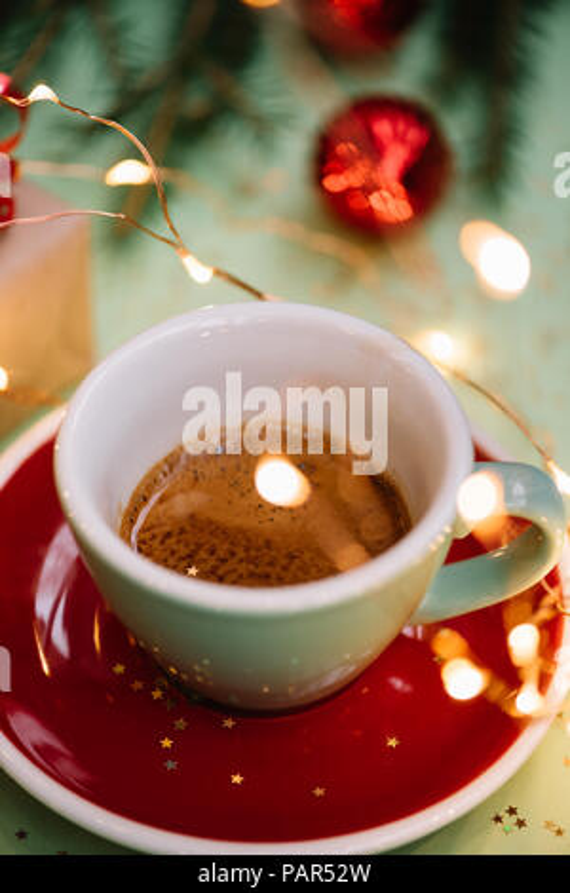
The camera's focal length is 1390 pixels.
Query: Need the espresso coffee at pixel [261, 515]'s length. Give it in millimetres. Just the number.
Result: 63
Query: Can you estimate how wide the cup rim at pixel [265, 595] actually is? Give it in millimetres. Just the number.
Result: 76
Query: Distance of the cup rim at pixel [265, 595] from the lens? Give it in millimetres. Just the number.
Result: 253
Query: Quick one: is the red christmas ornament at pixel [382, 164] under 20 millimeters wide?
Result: Nope
